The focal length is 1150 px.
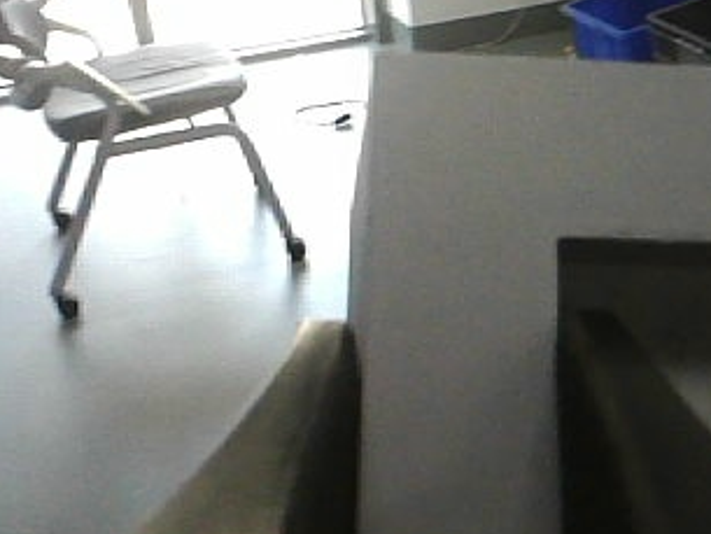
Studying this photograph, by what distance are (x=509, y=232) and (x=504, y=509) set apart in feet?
0.084

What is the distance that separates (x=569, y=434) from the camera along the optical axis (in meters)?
0.113

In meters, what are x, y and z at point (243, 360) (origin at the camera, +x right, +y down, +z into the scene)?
(-0.215, 0.177, 2.330)

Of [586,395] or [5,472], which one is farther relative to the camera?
[5,472]

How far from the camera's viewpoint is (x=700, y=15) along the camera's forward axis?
8.036 feet

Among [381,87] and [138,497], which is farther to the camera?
[138,497]

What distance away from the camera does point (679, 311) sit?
0.118m

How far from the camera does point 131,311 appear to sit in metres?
2.569

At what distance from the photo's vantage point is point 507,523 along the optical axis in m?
0.108

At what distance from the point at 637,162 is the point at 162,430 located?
2.104 meters

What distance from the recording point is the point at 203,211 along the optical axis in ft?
9.760

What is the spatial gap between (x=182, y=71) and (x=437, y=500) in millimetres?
2624

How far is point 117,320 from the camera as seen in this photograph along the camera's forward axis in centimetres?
253.4

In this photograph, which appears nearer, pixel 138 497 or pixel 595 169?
pixel 595 169

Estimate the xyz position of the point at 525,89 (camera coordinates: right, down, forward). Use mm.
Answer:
(18, -18, 119)

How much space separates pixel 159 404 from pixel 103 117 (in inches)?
24.97

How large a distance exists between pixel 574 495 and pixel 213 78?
2549 millimetres

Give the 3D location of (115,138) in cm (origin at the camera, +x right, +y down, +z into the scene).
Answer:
(-50.9, -27.5, 250.0)

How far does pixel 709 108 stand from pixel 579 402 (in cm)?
3.5

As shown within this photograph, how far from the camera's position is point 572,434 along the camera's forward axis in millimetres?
111

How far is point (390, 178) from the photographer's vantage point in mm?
113
